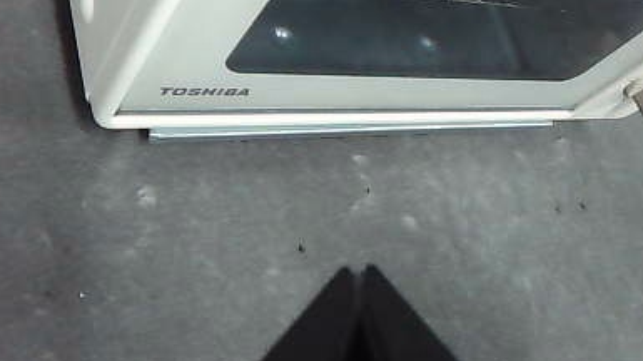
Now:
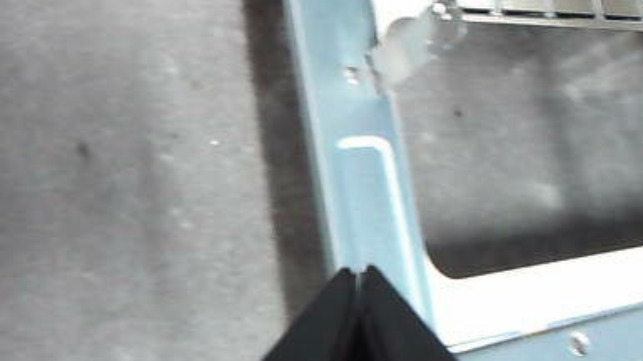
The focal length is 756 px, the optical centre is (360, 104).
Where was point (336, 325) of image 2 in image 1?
on the gripper
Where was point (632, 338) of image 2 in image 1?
out of view
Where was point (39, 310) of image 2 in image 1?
out of view
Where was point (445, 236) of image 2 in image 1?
hidden
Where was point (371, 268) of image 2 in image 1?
on the gripper
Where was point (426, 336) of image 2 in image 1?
on the gripper
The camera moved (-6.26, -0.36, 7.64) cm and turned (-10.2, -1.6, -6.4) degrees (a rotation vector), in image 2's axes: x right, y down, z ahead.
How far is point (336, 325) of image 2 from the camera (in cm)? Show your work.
In image 1: it moves with the camera, so can't triangulate
Depth by eye ≈ 10.0 cm
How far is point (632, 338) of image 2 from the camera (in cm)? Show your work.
In image 1: out of view, so can't triangulate
Depth by eye ≈ 26.1 cm
